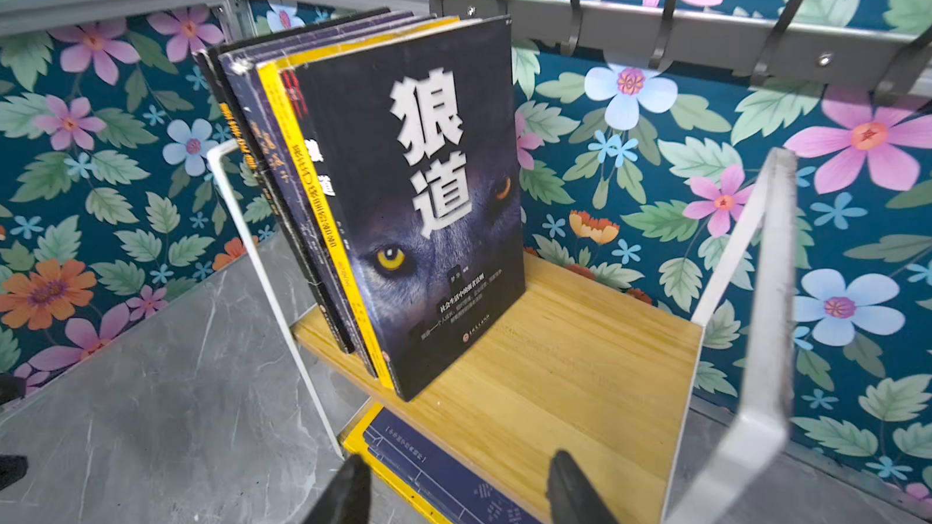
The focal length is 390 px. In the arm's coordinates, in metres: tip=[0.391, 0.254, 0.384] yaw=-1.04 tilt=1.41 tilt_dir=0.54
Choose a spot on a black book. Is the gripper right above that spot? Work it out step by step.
Black book: pixel (414, 224)
Going straight down, the gripper lands: below the picture
Offset right in the picture: about -0.023 m
Offset up in the picture: about 0.163 m
Picture right, in the arm's axes = (cos(yaw), sin(yaw)) = (cos(-1.04), sin(-1.04)) = (0.506, -0.862)
Picture up, in the arm's axes = (-sin(yaw), cos(yaw)) = (0.862, 0.506)
Move = offset right * picture right + offset up * picture up = -0.023 * (0.506, -0.862) + 0.163 * (0.862, 0.506) = (0.129, 0.102) m
New position = tip + move = (0.391, 0.254) + (0.129, 0.102) = (0.520, 0.356) m
Distance to move = sqrt(0.129^2 + 0.102^2) = 0.164 m
Lined up (within 0.02 m)? 0.164 >= 0.02, so no
